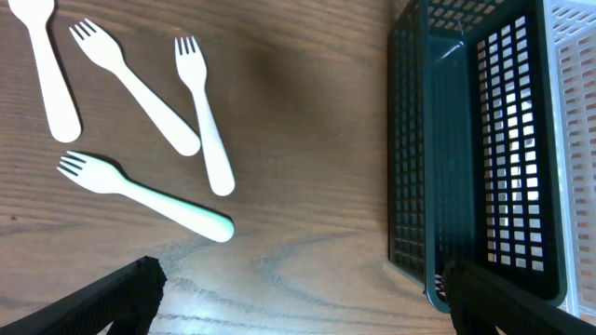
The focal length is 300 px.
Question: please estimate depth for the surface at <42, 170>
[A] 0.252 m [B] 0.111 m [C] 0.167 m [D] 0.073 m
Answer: A

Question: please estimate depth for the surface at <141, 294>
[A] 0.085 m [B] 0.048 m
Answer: A

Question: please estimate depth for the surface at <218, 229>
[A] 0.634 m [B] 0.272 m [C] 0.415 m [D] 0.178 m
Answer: B

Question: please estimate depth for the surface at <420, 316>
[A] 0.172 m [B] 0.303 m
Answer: B

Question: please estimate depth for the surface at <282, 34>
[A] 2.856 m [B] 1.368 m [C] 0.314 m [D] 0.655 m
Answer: C

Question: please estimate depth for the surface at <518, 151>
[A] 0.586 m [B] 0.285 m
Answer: B

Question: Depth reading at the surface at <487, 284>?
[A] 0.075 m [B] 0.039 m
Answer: A

